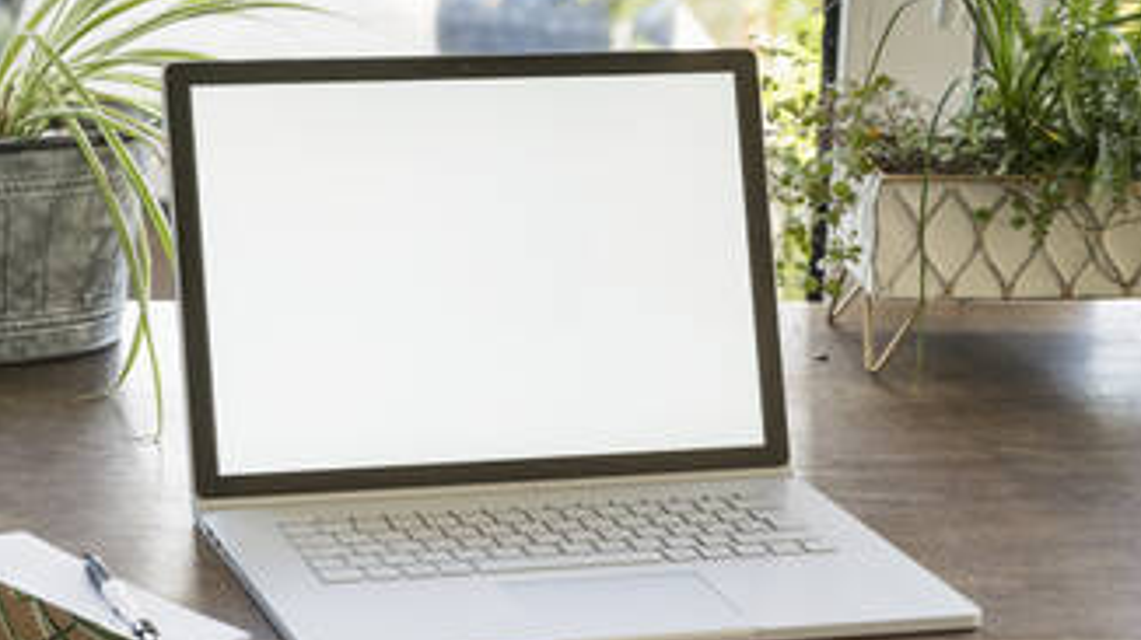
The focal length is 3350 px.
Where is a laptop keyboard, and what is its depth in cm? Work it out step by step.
Pixel: (547, 536)
Opposite edges: (295, 543), (827, 543)
Size in the image = 827 - 295 = 532 px
Real size: about 26.7 cm
Depth = focal length * real size / size in the image = 3350 * 26.7 / 532 = 168.1 cm
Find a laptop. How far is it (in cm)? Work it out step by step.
Pixel: (502, 365)
Opposite edges: (166, 99), (978, 624)
Size in the image = sqrt((978 - 166)^2 + (624 - 99)^2) = 967 px
Real size: about 50.6 cm
Depth = focal length * real size / size in the image = 3350 * 50.6 / 967 = 175.3 cm
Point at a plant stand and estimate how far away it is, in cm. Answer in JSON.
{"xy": [1023, 267], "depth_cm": 198.1}
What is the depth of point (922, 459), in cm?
184.5
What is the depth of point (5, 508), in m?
1.738
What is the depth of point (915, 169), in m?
1.993
